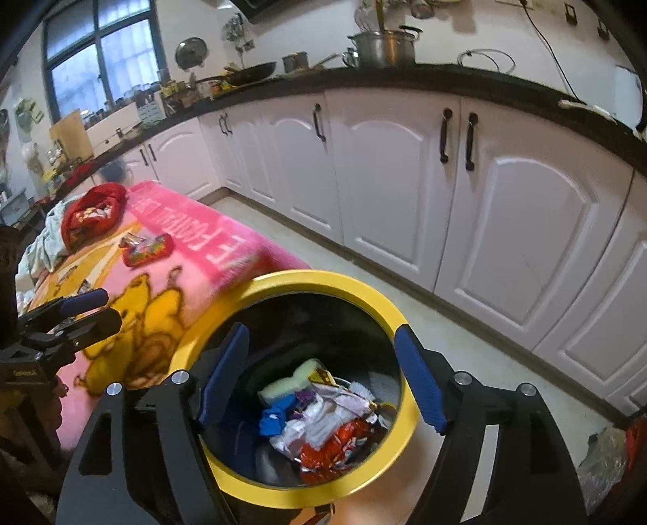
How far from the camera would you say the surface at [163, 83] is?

about 134 cm

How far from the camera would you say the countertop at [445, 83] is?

about 34 cm

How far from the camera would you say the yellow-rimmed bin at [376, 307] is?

about 26 cm

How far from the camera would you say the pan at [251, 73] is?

about 102 cm

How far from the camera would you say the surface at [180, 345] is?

about 25 cm

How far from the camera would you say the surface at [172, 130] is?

about 124 cm

